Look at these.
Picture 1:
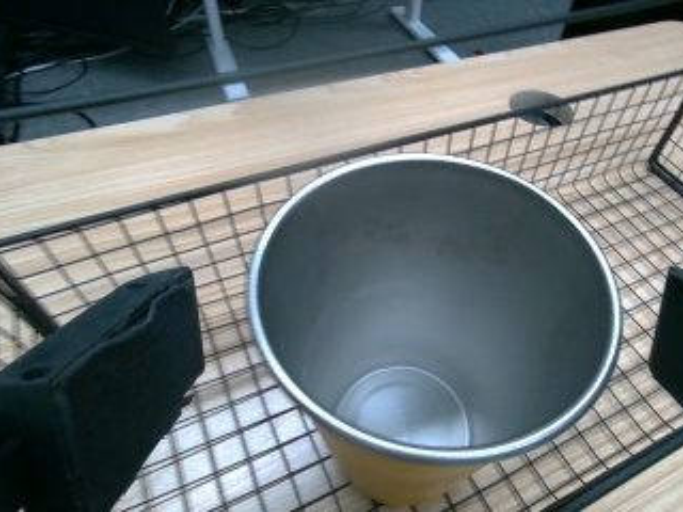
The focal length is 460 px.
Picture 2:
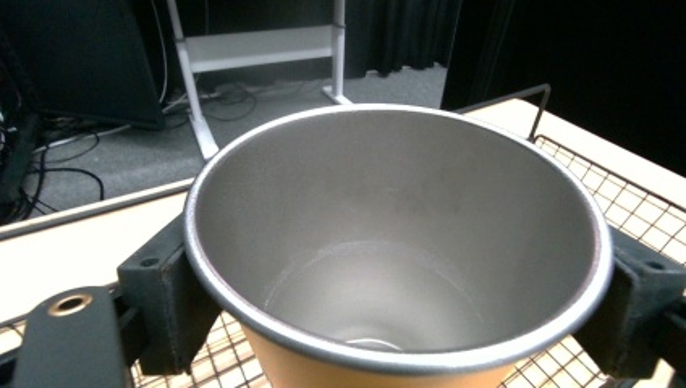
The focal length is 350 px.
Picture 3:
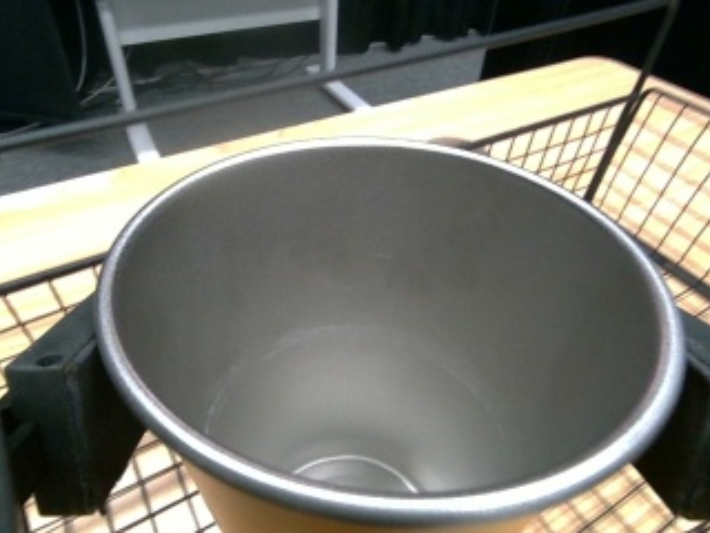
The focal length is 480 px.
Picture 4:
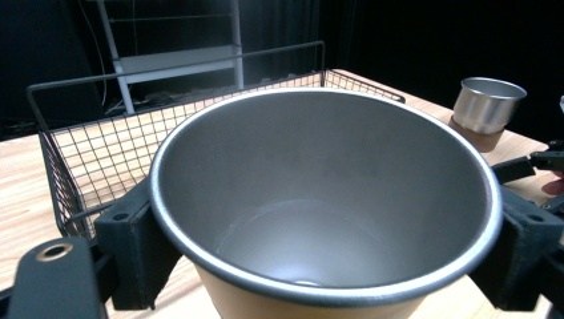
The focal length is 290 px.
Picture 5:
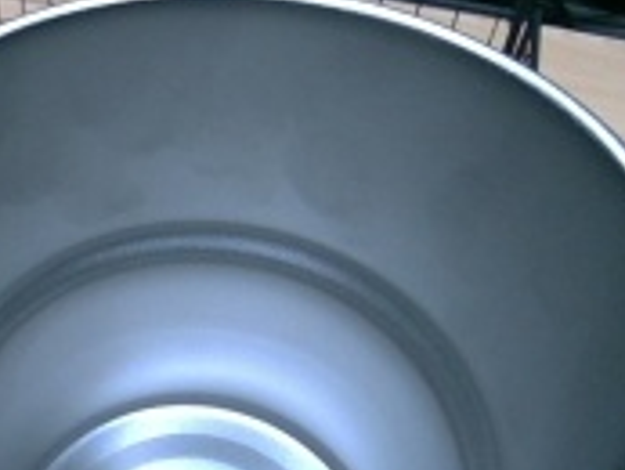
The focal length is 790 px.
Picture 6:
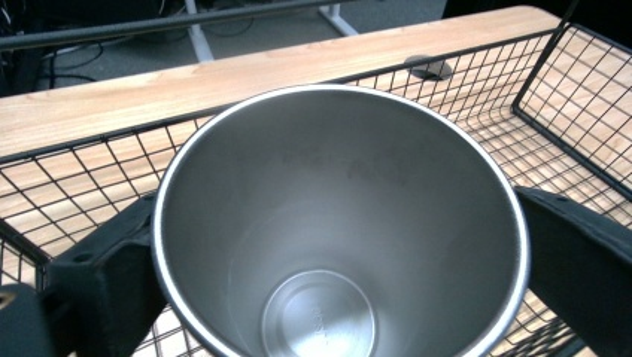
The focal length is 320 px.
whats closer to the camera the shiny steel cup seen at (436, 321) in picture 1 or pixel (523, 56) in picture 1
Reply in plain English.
The shiny steel cup seen at (436, 321) in picture 1, I think.
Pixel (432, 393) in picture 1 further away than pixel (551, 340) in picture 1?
yep
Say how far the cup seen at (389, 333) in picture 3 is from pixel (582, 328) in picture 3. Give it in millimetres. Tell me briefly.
Roughly 51 millimetres in a straight line.
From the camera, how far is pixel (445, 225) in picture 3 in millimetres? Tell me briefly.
Around 97 millimetres.
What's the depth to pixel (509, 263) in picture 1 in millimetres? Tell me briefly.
Somewhere near 140 millimetres.
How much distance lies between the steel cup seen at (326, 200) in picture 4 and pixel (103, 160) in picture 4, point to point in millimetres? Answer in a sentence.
It's about 348 millimetres.
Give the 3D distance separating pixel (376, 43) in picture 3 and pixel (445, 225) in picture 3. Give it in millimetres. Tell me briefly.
Approximately 2297 millimetres.
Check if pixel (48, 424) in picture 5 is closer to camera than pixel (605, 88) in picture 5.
yep
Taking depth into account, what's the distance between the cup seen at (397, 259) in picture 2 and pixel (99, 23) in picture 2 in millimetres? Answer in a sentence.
I get 1489 millimetres.
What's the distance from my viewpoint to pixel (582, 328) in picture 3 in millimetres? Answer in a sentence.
That's 80 millimetres.
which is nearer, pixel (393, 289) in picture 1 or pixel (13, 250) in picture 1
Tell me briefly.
Pixel (393, 289) in picture 1, it seems.
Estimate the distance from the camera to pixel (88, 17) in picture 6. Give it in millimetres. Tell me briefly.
About 1346 millimetres from the camera.
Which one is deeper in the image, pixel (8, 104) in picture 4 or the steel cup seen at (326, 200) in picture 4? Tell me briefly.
Pixel (8, 104) in picture 4, I'd say.
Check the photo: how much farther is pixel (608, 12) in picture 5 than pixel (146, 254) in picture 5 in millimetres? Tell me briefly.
About 1920 millimetres further away.
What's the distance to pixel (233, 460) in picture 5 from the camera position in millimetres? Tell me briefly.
Somewhere near 118 millimetres.
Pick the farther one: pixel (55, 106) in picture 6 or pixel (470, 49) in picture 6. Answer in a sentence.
The farther one is pixel (55, 106) in picture 6.
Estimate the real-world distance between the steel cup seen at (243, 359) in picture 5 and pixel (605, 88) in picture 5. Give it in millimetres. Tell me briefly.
approx 335 millimetres
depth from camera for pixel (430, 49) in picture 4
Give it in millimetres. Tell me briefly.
Close to 1222 millimetres.
